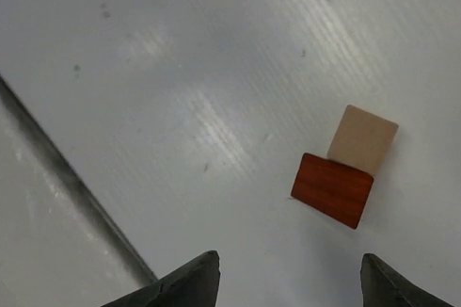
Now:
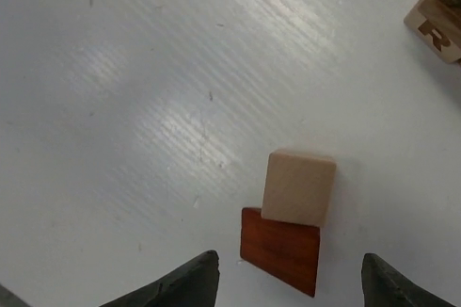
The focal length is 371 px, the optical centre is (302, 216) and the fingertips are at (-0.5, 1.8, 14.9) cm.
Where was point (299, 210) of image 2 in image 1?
[359, 157]
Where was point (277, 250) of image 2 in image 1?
[330, 188]
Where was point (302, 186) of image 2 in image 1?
[367, 137]
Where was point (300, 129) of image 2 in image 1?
[370, 97]
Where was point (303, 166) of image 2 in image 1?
[371, 121]
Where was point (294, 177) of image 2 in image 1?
[362, 128]
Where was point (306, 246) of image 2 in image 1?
[360, 185]
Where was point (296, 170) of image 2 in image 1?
[365, 123]
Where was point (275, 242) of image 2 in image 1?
[330, 182]
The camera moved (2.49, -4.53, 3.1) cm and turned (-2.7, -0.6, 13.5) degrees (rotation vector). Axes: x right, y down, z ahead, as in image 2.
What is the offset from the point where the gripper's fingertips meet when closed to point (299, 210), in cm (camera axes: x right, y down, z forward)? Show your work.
Match in image 1: (359, 157)
Lens distortion: small
With the camera's turn undone = (359, 157) rotated by (2.7, 0.6, -13.5) degrees = (346, 127)
Parallax in y = 127 − 210 = -83 px
Pixels from centre = 127 − 216 = -89 px
Depth = (focal length × move down − pixels from centre × move ahead) ÷ parallax = (371 × (-4.53) − (-89) × 3.1) ÷ (-83) = (-1680.63 − (-275.9)) ÷ (-83) = -1404.73 ÷ (-83) = 16.9 cm
Right of the camera = (x − centre x) × depth ÷ focal length = (299 − 302) × 16.9 ÷ 371 = -0.1 cm
Down from the camera = (y − centre y) × depth ÷ focal length = (210 − 216) × 16.9 ÷ 371 = -0.3 cm
From the fingertips = (right, down, depth) − fingertips = (-0.1, -0.3, 16.9) − (-0.5, 1.8, 14.9) = (0.4, -2.1, 2.0) cm
Is that point where the fingertips would close? no
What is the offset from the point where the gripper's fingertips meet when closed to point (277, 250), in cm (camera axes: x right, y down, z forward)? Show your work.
Match in image 1: (330, 188)
Lens distortion: small
With the camera's turn undone = (330, 188) rotated by (2.7, 0.6, -13.5) degrees = (325, 164)
Parallax in y = 164 − 250 = -86 px
Pixels from centre = 164 − 216 = -52 px
Depth = (focal length × move down − pixels from centre × move ahead) ÷ parallax = (371 × (-4.53) − (-52) × 3.1) ÷ (-86) = (-1680.63 − (-161.2)) ÷ (-86) = -1519.43 ÷ (-86) = 17.7 cm
Right of the camera = (x − centre x) × depth ÷ focal length = (277 − 302) × 17.7 ÷ 371 = -1.2 cm
Down from the camera = (y − centre y) × depth ÷ focal length = (250 − 216) × 17.7 ÷ 371 = 1.6 cm
From the fingertips = (right, down, depth) − fingertips = (-1.2, 1.6, 17.7) − (-0.5, 1.8, 14.9) = (-0.7, -0.2, 2.8) cm
Is that point where the fingertips would close? no
